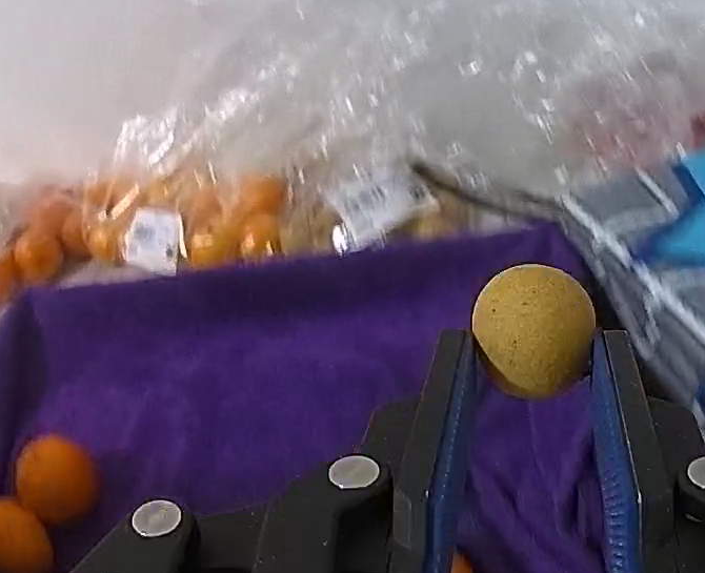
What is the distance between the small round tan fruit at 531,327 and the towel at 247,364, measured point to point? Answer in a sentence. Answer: The straight-line distance between the small round tan fruit at 531,327 and the towel at 247,364 is 0.235 meters.
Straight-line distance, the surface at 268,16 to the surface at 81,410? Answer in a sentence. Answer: The surface at 268,16 and the surface at 81,410 are 0.281 meters apart.
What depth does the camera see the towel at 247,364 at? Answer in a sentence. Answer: From the viewpoint of this photo, the towel at 247,364 is 0.328 meters away.
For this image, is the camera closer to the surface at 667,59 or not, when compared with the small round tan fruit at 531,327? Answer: No.
